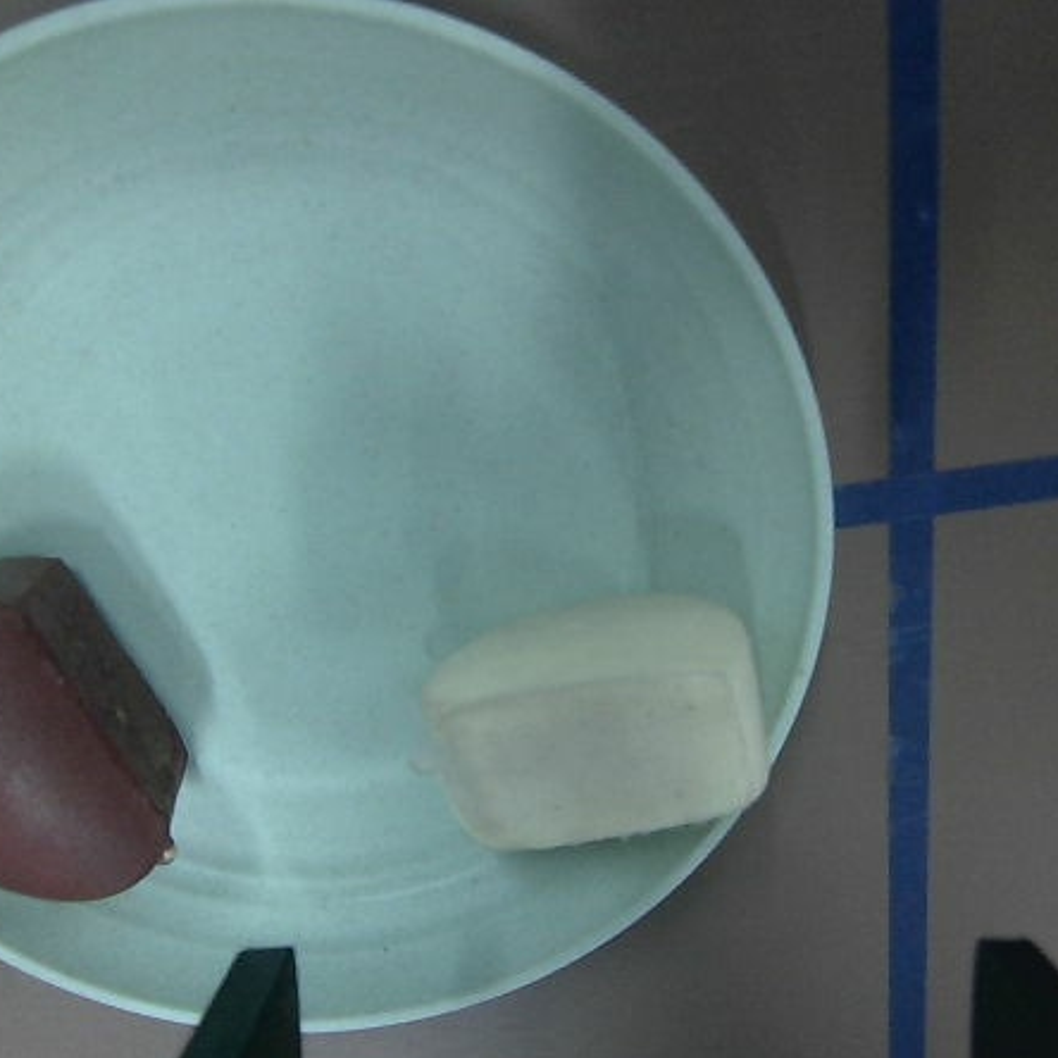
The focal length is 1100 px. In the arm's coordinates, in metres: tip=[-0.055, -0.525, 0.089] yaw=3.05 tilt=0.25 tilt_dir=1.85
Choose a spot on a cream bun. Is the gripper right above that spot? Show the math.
Cream bun: pixel (606, 718)
Where the gripper would land: (586, 804)
Gap right in the image ≈ 0.003 m
Gap up in the image ≈ 0.017 m
Image right, in the arm's axes = (cos(yaw), sin(yaw)) = (cos(3.05), sin(3.05)) = (-0.996, 0.091)
Image up, in the arm's axes = (-sin(yaw), cos(yaw)) = (-0.091, -0.996)
Move = gap right × image right + gap up × image up = 0.003 × (-0.996, 0.091) + 0.017 × (-0.091, -0.996) = (-0.005, -0.017) m
Target = tip + move = (-0.055, -0.525) + (-0.005, -0.017) = (-0.060, -0.542) m
Distance to move = √((-0.005)² + (-0.017)²) = 0.018 m
Lined up (within 0.02 m)? 0.018 < 0.02, so yes
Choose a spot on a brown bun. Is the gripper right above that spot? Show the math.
Brown bun: pixel (25, 758)
Where the gripper would land: (586, 804)
Gap right in the image ≈ -0.099 m
Gap up in the image ≈ 0.014 m
Image right, in the arm's axes = (cos(yaw), sin(yaw)) = (cos(3.05), sin(3.05)) = (-0.996, 0.091)
Image up, in the arm's axes = (-sin(yaw), cos(yaw)) = (-0.091, -0.996)
Move = gap right × image right + gap up × image up = -0.099 × (-0.996, 0.091) + 0.014 × (-0.091, -0.996) = (0.097, -0.023) m
Target = tip + move = (-0.055, -0.525) + (0.097, -0.023) = (0.042, -0.548) m
Distance to move = √(0.097² + (-0.023)²) = 0.100 m
Lined up (within 0.02 m)? 0.100 ≥ 0.02, so no
